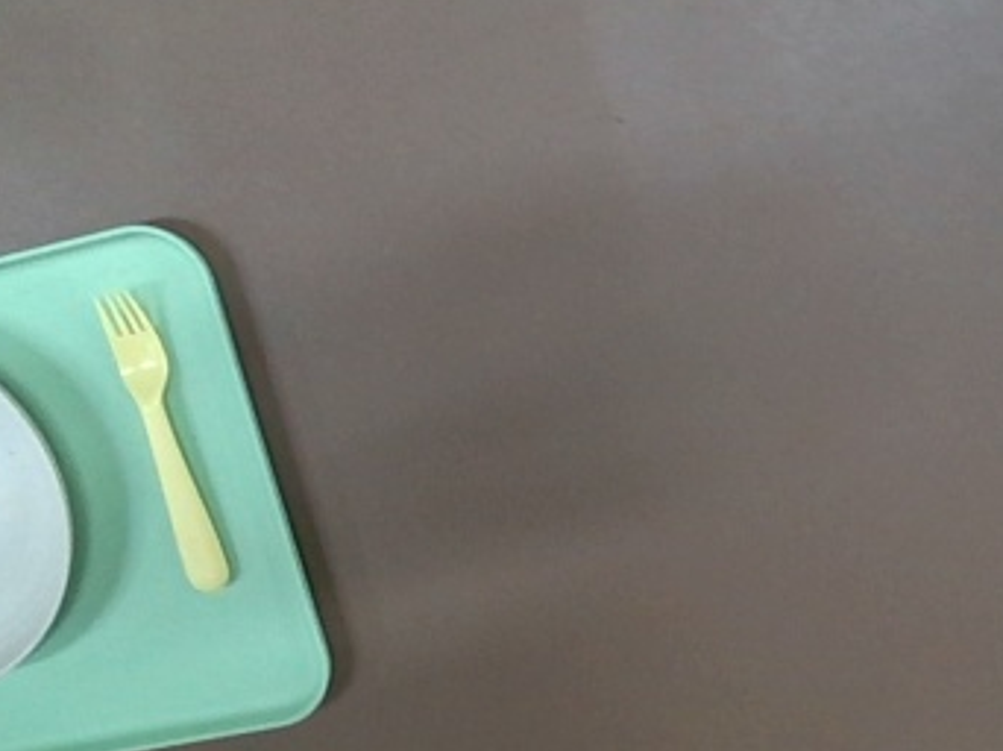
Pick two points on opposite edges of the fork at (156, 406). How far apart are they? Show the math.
Physical span ≈ 15.4 cm
Endpoints: (119, 294), (217, 586)
Apparent span = √((217 − 119)² + (586 − 294)²) = 308 px
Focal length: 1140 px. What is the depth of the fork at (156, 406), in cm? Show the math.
Distance = focal length × physical span ÷ apparent span = 1140 × 15.4 ÷ 308 = 57.0 cm
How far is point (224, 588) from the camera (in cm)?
58.1
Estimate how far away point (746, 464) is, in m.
0.55
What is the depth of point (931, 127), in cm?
50.9
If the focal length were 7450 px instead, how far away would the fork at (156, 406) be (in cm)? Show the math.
Distance = focal length × physical span ÷ apparent span = 7450 × 15.4 ÷ 308 = 372.5 cm
